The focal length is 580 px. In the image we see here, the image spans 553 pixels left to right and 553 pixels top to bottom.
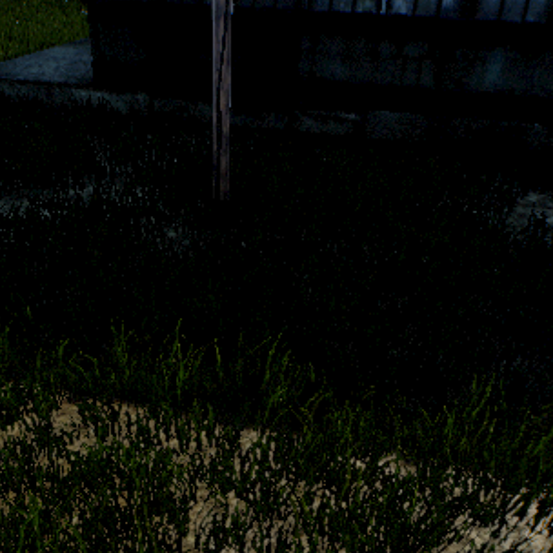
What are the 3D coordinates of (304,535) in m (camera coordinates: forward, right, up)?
(3.78, 0.19, -1.79)

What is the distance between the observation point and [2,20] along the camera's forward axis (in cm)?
2387

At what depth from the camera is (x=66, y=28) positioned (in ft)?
74.1

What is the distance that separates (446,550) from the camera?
3.77 m

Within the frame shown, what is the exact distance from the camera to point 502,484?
13.6ft

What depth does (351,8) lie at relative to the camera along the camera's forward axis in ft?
37.9

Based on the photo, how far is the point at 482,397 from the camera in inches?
193

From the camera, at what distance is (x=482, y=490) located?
14.0 feet

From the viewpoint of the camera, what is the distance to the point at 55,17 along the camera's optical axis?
25.4 m

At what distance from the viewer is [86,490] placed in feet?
13.0

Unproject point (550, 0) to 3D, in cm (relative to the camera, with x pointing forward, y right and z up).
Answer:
(1105, 457, 450)

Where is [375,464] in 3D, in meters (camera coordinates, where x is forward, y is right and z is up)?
(4.08, 0.70, -1.38)
